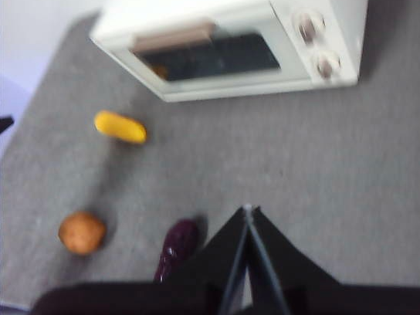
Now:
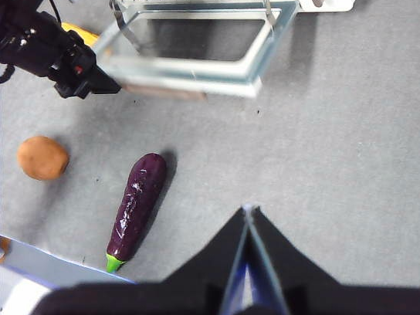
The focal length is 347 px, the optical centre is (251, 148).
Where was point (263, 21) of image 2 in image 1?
[280, 93]
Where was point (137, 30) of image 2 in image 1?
[169, 112]
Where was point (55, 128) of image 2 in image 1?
[94, 204]
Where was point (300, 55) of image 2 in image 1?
[315, 122]
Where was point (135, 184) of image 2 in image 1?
[170, 249]
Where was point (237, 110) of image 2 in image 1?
[262, 173]
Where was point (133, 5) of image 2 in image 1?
[166, 91]
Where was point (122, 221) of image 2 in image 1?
hidden
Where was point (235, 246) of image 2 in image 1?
on the gripper
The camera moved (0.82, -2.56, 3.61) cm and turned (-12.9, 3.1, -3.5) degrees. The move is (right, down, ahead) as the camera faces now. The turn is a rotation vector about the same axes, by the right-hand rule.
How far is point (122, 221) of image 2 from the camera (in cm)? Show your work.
In image 1: hidden, so can't triangulate
Estimated depth ≈ 45.7 cm
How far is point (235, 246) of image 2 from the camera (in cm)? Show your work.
In image 1: it moves with the camera, so can't triangulate
Estimated depth ≈ 9.7 cm
